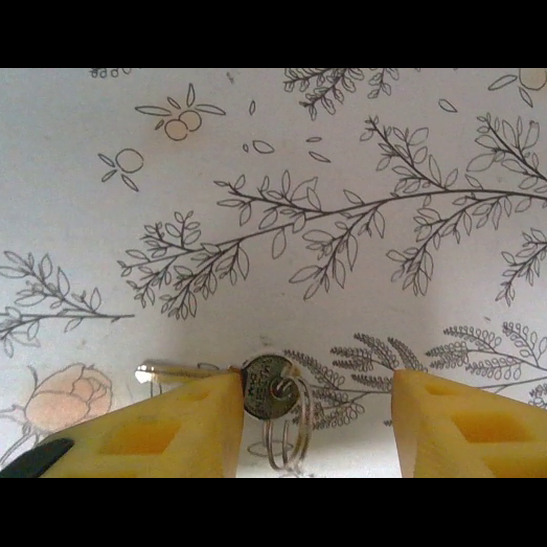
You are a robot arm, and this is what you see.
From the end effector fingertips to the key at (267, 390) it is 17 millimeters.
